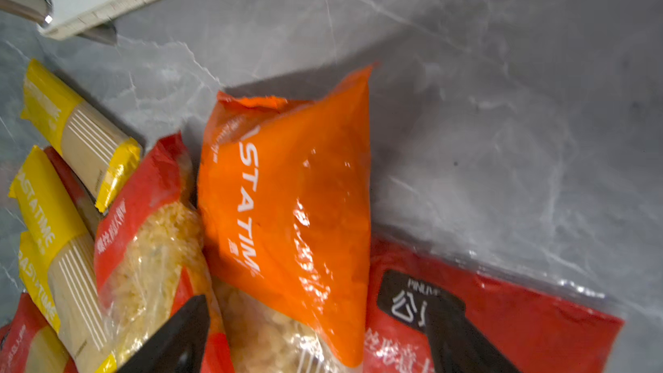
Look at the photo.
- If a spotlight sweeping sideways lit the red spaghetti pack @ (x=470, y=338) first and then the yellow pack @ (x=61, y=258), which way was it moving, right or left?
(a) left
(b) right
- a
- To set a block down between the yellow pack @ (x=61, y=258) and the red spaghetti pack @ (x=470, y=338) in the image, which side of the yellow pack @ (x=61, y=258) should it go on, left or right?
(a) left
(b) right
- b
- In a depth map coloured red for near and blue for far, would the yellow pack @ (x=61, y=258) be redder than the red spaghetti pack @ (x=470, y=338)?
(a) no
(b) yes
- a
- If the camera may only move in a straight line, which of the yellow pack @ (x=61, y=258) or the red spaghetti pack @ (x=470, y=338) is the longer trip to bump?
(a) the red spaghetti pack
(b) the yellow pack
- b
